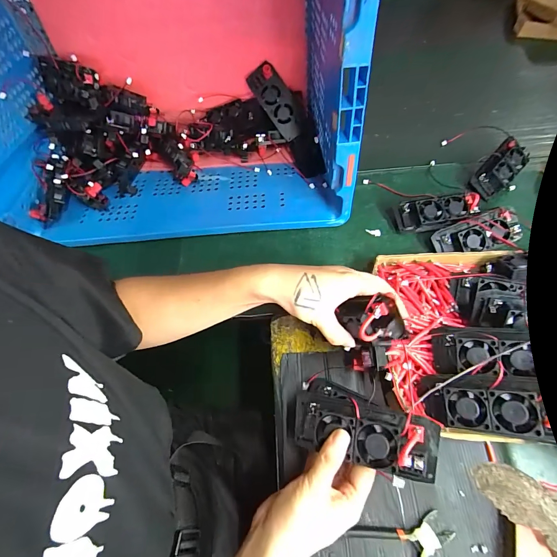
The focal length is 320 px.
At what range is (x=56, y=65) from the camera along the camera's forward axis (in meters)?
0.550

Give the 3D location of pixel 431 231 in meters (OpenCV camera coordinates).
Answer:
(0.249, -0.077, 0.527)

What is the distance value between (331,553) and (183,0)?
78.9 centimetres

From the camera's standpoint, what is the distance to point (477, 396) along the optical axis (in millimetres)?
341

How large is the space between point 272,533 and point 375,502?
0.151 metres

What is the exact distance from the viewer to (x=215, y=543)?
0.376 m

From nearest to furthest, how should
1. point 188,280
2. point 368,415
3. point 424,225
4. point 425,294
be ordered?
point 368,415 → point 188,280 → point 425,294 → point 424,225

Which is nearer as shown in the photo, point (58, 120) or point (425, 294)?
point (425, 294)

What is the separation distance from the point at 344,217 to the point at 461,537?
0.431m

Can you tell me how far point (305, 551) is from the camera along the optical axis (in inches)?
11.10

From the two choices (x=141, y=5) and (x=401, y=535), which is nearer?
(x=401, y=535)

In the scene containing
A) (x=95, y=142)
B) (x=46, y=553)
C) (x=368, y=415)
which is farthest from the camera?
(x=95, y=142)

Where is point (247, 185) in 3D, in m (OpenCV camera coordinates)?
(-0.058, -0.177, 0.612)

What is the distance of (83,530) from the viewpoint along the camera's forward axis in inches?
8.20

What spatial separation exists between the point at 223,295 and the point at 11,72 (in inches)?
21.94

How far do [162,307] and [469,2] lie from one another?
1.312m

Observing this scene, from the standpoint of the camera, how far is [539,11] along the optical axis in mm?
875

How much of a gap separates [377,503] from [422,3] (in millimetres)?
1362

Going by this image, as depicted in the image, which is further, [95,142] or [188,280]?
[95,142]

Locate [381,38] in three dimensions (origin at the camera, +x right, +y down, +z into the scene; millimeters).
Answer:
(347, -808, 1090)

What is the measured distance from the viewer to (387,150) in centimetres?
66.3

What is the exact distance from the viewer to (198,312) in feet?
1.243

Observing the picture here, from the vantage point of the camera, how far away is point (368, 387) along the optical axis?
0.417m
